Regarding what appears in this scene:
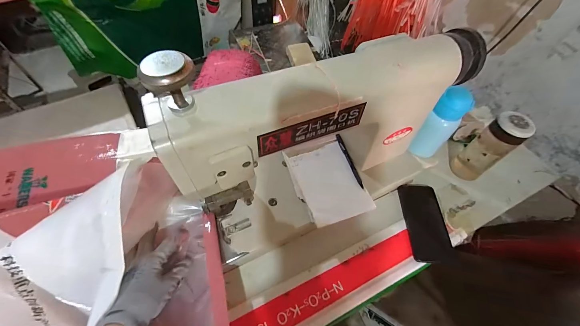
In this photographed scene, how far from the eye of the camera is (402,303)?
938mm

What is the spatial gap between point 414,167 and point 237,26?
1.47m

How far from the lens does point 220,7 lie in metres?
1.40

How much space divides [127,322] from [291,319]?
0.24 m

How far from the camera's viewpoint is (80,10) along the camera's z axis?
109.9cm

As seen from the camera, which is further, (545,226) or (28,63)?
(28,63)

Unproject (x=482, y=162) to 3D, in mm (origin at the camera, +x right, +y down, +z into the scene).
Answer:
(416, -1, 541)

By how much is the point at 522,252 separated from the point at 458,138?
1.280 feet

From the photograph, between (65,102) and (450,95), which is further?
(65,102)

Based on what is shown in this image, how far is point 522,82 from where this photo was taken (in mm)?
727

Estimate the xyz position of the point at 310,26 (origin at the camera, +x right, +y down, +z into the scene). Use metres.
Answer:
(0.120, -0.797, 1.463)

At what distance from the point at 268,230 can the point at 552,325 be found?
0.71 meters

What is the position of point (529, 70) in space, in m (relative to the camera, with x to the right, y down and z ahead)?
(0.677, -0.262, 0.707)

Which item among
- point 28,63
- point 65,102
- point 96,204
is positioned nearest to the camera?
point 96,204

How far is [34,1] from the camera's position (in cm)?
100.9

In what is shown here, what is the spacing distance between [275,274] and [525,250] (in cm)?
72.3

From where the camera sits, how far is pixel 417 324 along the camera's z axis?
85.8 cm

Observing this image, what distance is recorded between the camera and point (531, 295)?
25.43 inches

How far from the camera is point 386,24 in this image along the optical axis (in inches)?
33.99

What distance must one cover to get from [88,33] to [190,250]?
134.6cm

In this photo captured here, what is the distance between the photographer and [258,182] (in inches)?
20.13

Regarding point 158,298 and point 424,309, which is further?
point 424,309

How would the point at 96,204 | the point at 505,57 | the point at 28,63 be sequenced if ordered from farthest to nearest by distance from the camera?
the point at 28,63
the point at 505,57
the point at 96,204
